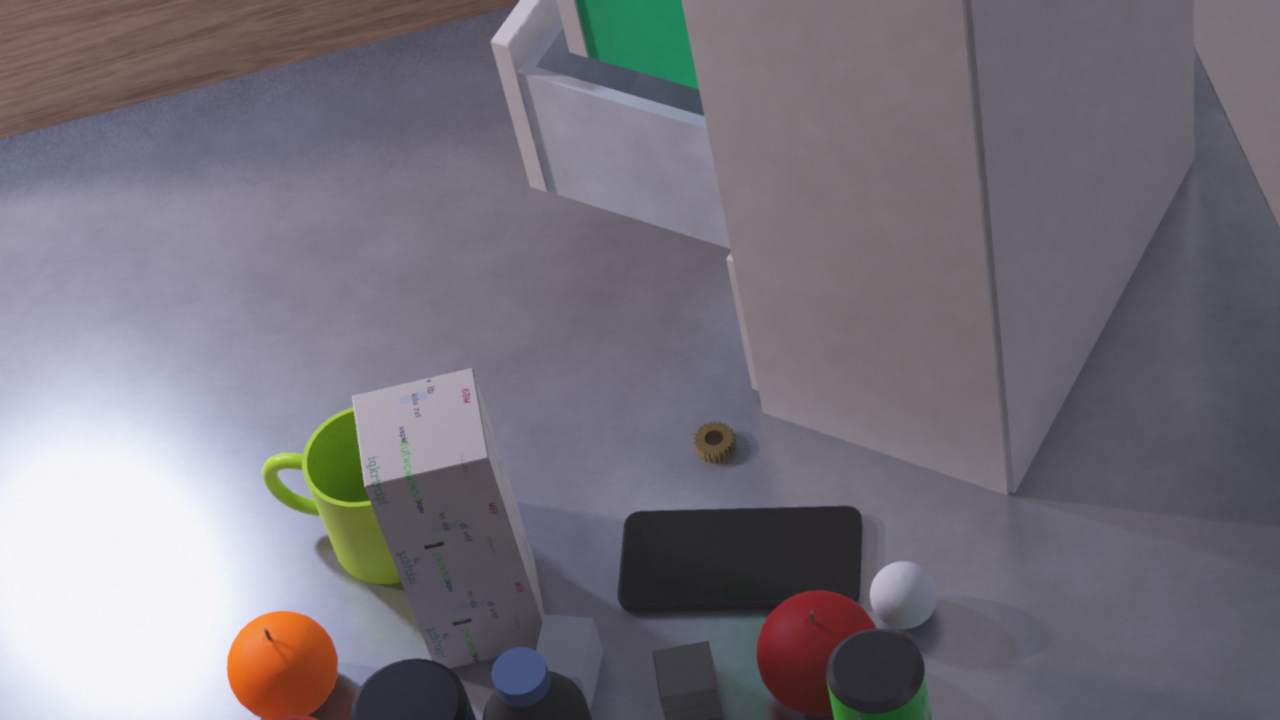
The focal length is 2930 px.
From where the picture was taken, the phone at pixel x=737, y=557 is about 1.8 m away.
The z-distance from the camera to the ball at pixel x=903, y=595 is 1.7 m.
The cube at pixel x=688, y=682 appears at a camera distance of 1.7 m.
